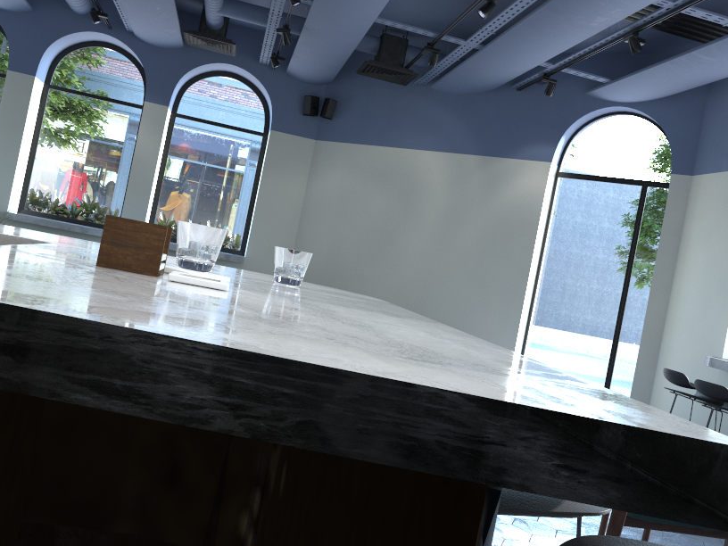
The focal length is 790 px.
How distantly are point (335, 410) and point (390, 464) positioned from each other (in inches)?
8.7

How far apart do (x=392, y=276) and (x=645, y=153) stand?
10.5 ft

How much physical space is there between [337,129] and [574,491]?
9.65 m

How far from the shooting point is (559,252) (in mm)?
8562

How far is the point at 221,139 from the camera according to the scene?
1066 centimetres

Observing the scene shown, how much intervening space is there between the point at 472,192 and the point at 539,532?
5.38m

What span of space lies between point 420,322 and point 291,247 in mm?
8747

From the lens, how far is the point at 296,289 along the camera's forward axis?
213 centimetres

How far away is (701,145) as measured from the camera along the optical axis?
7.58 metres

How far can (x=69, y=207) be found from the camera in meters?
10.4

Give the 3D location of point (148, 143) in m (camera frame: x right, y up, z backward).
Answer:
(-2.70, 1.63, -10.02)

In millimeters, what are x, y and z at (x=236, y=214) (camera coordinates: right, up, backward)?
(-1711, 790, -10742)

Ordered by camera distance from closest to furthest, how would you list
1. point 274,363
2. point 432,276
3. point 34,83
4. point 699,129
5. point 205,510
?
point 274,363 → point 205,510 → point 699,129 → point 432,276 → point 34,83

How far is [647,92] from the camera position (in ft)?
24.8

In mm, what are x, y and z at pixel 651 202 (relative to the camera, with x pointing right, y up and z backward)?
(2978, 734, -8053)

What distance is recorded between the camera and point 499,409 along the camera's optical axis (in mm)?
1227

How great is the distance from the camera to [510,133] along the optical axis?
28.9 ft

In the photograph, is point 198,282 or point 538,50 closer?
point 198,282

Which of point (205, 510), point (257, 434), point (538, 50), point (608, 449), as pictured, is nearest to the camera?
point (257, 434)

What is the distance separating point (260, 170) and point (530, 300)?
420 centimetres

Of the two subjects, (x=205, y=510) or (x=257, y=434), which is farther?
(x=205, y=510)

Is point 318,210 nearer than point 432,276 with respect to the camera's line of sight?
No

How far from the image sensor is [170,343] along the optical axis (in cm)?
126
